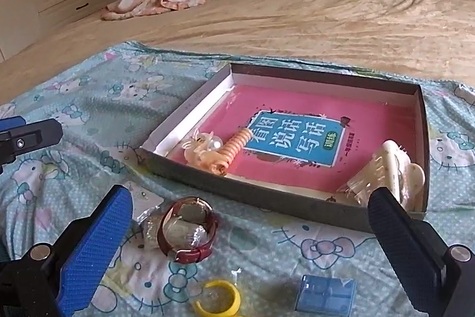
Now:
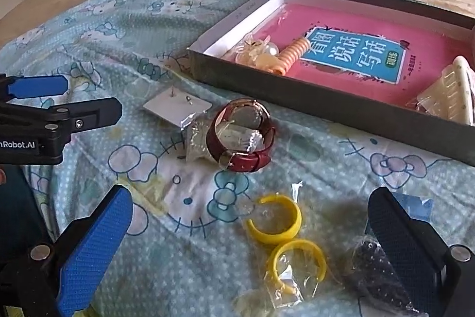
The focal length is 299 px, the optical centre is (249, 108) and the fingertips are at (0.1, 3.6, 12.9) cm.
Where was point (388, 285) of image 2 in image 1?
out of view
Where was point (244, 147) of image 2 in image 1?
[189, 241]
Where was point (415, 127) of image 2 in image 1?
[344, 213]
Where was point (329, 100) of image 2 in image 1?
[265, 194]
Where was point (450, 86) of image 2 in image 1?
[379, 170]
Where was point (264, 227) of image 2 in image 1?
[210, 307]
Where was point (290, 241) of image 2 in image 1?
out of view
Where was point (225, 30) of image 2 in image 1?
[175, 123]
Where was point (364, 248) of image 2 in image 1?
out of view
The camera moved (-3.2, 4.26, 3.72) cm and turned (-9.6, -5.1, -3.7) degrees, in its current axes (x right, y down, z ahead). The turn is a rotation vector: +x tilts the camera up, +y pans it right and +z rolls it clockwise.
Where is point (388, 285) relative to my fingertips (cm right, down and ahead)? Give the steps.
Same point in image 1: out of view, so can't triangulate
Depth ≈ 13.7 cm
Right of the camera ≈ 8.0 cm
Down from the camera ≈ 10.3 cm
From the fingertips = (right, down, depth) − fingertips = (8.0, 10.3, 13.7) − (0.1, 3.6, 12.9) = (7.9, 6.7, 0.8) cm
Between the fingers? no
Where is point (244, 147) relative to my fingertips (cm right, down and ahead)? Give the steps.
Same point in image 1: (189, 241)
Lens distortion: too large to triangulate
Depth ≈ 22.1 cm
Right of the camera = (x − centre x) × depth / focal length = (244 − 249) × 22.1 / 299 = -0.4 cm
Down from the camera = (y − centre y) × depth / focal length = (147 − 108) × 22.1 / 299 = 2.9 cm
From the fingertips = (right, down, depth) − fingertips = (-0.4, 2.9, 22.1) − (0.1, 3.6, 12.9) = (-0.5, -0.7, 9.2) cm
Between the fingers? no
